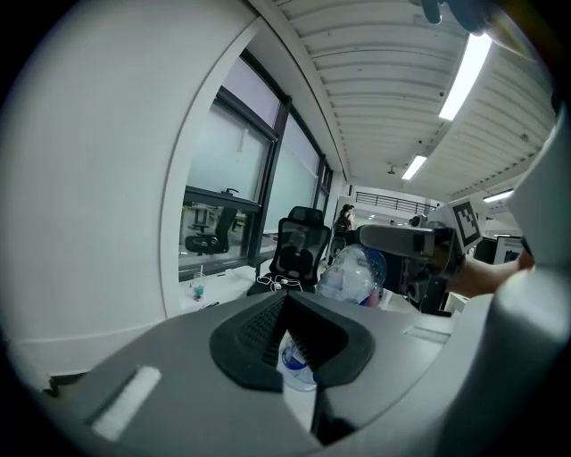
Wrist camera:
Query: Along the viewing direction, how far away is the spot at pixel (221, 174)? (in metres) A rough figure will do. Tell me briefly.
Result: Looks like 1.0 m.
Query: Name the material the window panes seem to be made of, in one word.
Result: Glass
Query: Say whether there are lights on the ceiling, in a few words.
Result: Yes, there are.
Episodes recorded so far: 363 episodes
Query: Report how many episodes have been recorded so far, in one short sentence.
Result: So far, 363 episodes have been recorded.
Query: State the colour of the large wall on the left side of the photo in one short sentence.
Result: The wall on the left is white.
